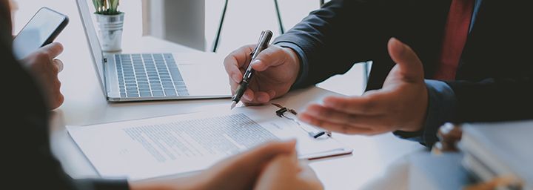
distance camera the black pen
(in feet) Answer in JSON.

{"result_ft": 4.3}

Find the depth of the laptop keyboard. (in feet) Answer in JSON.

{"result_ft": 4.8}

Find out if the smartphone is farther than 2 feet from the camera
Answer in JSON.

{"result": true}

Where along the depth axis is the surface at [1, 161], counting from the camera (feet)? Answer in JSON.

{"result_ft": 2.6}

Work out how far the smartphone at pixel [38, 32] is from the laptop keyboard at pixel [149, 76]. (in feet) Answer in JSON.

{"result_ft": 0.7}

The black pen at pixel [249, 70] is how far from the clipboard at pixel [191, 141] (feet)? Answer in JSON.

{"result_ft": 0.7}

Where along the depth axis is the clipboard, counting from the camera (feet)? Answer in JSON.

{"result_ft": 3.7}

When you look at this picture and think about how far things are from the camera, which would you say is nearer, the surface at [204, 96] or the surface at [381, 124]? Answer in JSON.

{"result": "surface at [381, 124]"}

